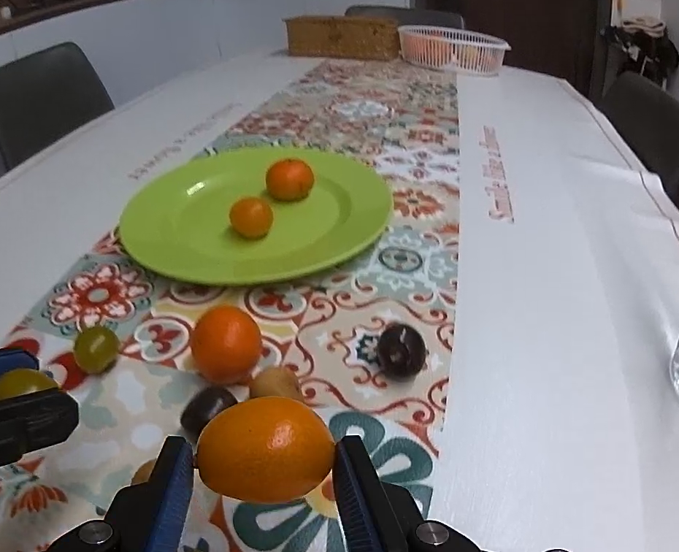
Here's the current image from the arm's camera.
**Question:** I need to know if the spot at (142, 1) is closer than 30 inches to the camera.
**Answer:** Nope.

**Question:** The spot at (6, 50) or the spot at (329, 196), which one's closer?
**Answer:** The spot at (329, 196).

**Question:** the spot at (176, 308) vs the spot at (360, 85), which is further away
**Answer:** The spot at (360, 85).

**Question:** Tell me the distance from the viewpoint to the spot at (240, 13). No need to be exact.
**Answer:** 71 inches.

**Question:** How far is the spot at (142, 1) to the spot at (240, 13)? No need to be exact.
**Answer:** 23 inches.

